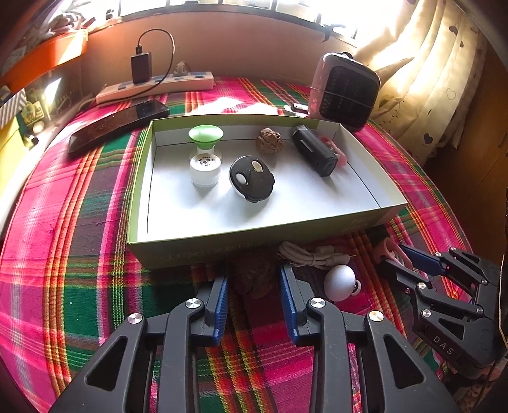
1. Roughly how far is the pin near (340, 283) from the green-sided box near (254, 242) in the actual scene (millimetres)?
62 mm
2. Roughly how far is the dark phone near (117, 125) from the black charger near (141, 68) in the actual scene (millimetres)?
183 mm
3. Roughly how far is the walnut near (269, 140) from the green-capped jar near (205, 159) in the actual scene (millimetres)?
70 mm
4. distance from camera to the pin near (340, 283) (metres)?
0.11 m
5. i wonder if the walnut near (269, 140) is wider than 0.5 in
Yes
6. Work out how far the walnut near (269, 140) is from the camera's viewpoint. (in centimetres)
19 cm
